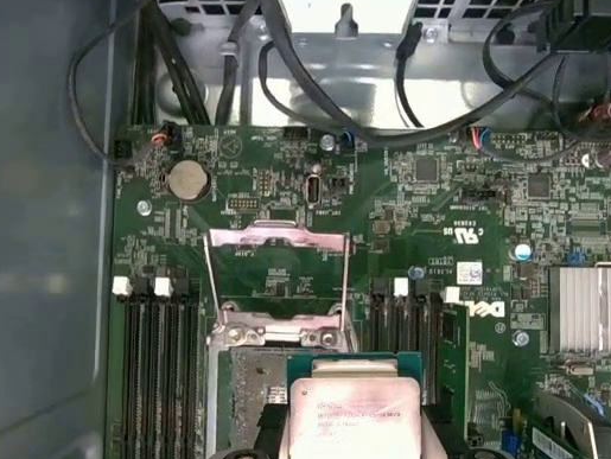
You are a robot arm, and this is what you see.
Farther one, the surface at (337, 38) or the surface at (408, 437)?
surface at (337, 38)

How much distance lies between the surface at (408, 437) and the surface at (524, 297), point to point in millimetres? No need to be exact.
123

What depth does the camera see the surface at (371, 102) at in millimetres? No need to be exact.
259

distance camera the surface at (395, 335)
Measure in millimetres. No need to be exact.
232

Guess how far the surface at (350, 228) is from the lens. Measure in millimetres. No need to be exact.
242

What depth does the camera see the surface at (524, 297) at in millimetres? No need to be exact.
233

